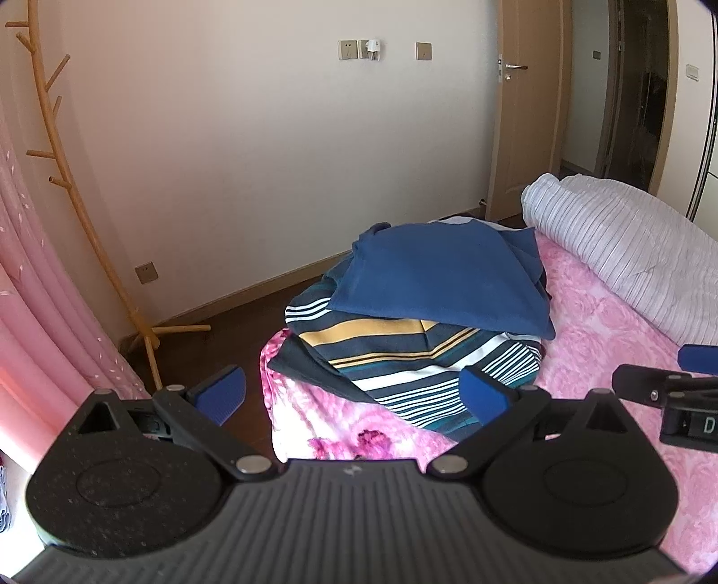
> What's the distance from my viewpoint to pixel (x=536, y=116)?
About 1750 mm from the camera.
> Camera distance of pixel (x=102, y=193)?
The depth is 947 mm.
> Pixel (x=451, y=24) closer than pixel (x=582, y=436)?
no
